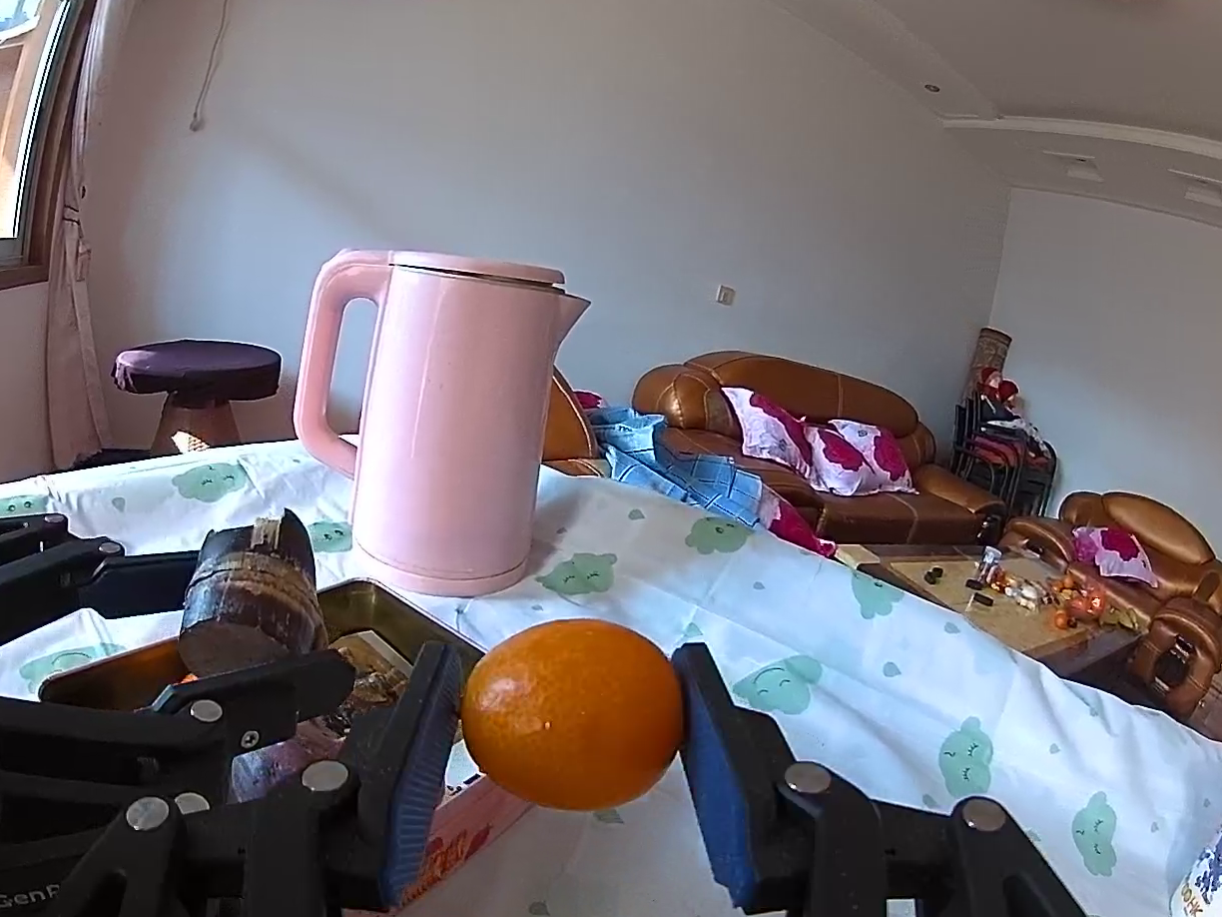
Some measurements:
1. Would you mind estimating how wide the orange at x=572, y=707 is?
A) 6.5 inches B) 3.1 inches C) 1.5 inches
C
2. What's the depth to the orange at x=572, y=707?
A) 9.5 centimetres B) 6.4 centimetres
A
